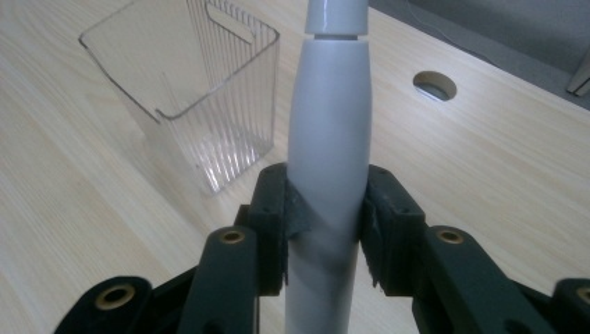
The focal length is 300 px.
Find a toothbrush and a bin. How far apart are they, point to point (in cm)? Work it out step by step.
Toothbrush: at (329, 160), depth: about 8.3 cm
Bin: at (209, 98), depth: about 17.4 cm
Gap in the image plane: about 7.0 cm
Depth gap = 17.4 - 8.3 = 9.1 cm
Straight-line distance = sqrt(gap in the image plane^2 + depth gap^2) = sqrt(7.0^2 + 9.1^2) = 11.5 cm
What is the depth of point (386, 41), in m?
0.383
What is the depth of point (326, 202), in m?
0.086
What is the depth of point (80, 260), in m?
0.227
